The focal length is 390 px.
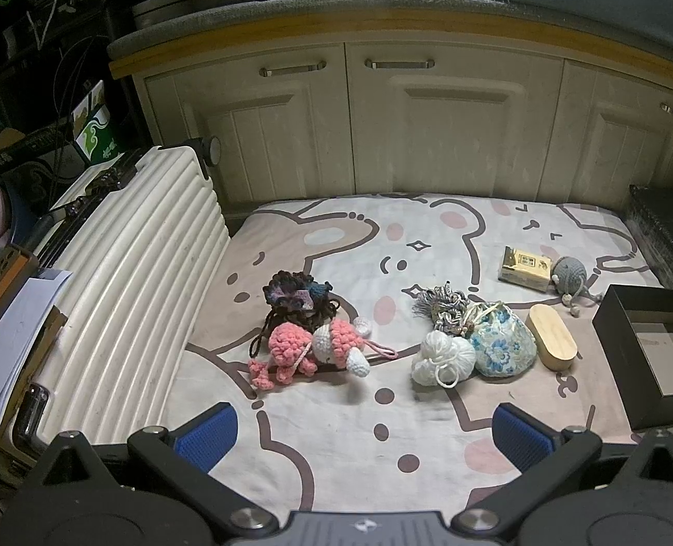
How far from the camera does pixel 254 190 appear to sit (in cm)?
68.8

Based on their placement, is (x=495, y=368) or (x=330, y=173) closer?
(x=495, y=368)

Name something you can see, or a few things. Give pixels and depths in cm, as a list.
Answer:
- grey crochet ball (570, 273): 43.6 cm
- white ribbed suitcase (128, 296): 37.3 cm
- white yarn ball (443, 355): 35.5 cm
- empty black box (671, 358): 32.8 cm
- oval wooden case (553, 336): 38.1 cm
- cartoon-print mat (418, 249): 54.7 cm

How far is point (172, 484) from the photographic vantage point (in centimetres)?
6.6

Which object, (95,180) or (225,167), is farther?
(225,167)

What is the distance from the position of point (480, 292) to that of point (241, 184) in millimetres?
464

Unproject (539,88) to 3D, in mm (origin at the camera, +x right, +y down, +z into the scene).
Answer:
(303, -293, 471)

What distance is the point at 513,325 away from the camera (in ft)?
1.249

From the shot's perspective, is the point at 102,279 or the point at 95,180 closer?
the point at 102,279

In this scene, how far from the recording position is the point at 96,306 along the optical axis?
32.3 centimetres

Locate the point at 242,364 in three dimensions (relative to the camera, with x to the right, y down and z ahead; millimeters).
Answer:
(-113, 107, 432)

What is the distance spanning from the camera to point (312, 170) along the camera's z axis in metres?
0.650

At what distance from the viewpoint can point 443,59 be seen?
18.79 inches

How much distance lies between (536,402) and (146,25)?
2.557 feet

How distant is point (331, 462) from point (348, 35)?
1.772 ft

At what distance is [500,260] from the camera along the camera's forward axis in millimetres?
503

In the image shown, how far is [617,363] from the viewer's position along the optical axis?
1.082 feet

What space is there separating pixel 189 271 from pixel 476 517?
0.504m
